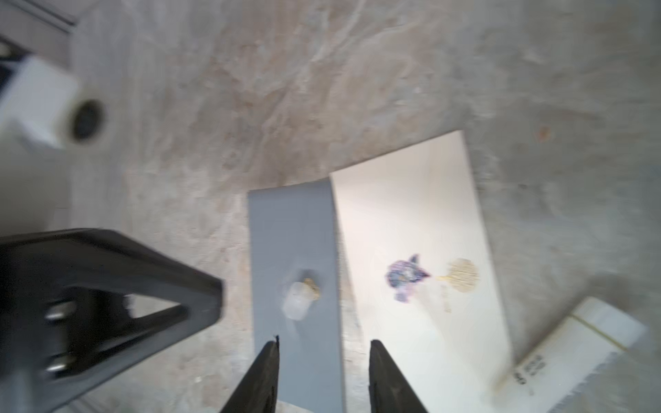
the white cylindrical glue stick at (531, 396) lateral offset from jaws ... right by 152 mm
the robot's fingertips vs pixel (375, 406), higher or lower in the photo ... higher
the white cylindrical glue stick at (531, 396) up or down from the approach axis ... down
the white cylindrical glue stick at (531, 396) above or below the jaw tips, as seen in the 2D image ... below
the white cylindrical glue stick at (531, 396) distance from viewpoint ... 163 mm
